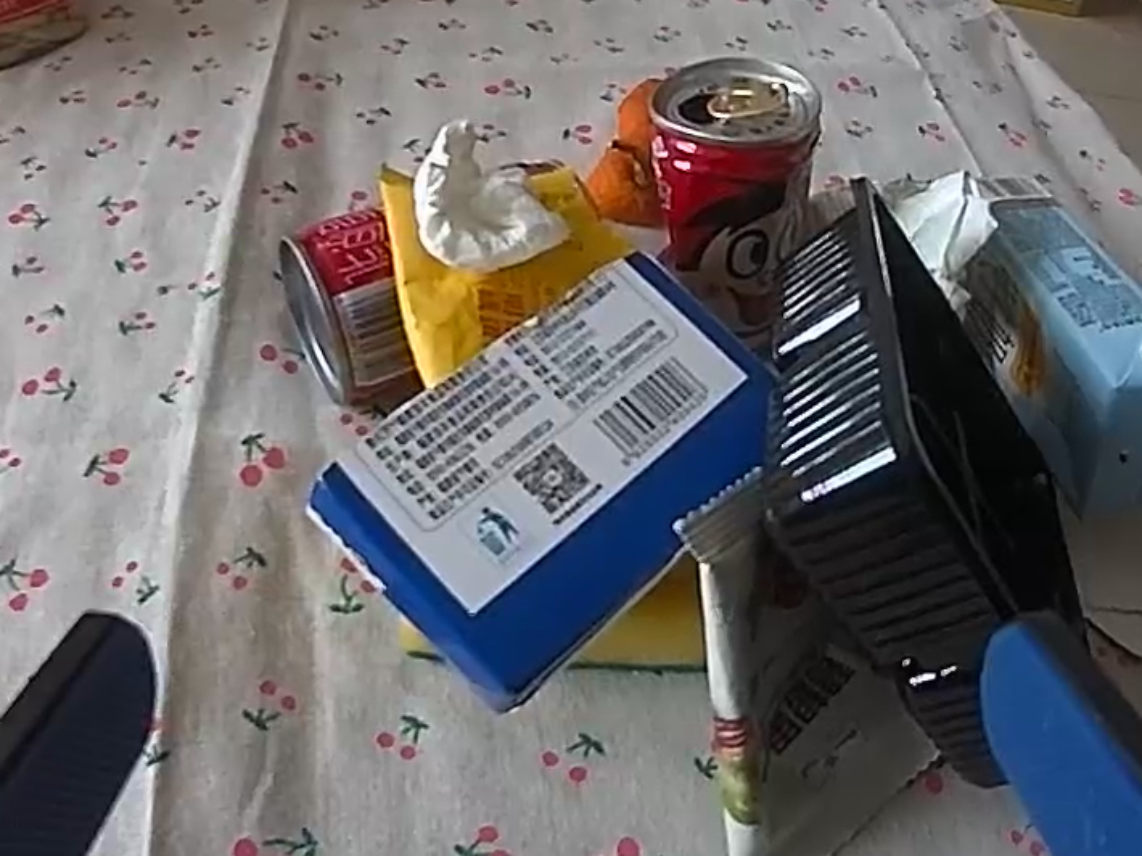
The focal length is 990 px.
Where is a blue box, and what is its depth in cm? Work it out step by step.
Position in the image: (550, 448)
Opposite edges: (470, 362), (660, 576)
Span in pixels = sqrt((660 - 470)**2 + (576 - 362)**2) = 286 px
Physical span ~ 5.6 cm
Depth = focal length * physical span / span in pixels = 990 * 5.6 / 286 = 19.4 cm
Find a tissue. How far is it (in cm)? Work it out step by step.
Position in the image: (488, 248)
Opposite edges: (423, 158), (525, 261)
Span in pixels = sqrt((525 - 423)**2 + (261 - 158)**2) = 145 px
Physical span ~ 3.4 cm
Depth = focal length * physical span / span in pixels = 990 * 3.4 / 145 = 23.2 cm
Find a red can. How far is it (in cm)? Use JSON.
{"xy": [735, 168], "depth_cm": 25.3}
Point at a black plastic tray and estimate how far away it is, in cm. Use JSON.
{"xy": [904, 485], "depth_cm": 14.9}
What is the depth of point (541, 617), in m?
0.175
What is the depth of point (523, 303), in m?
0.243
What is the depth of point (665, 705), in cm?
22.7
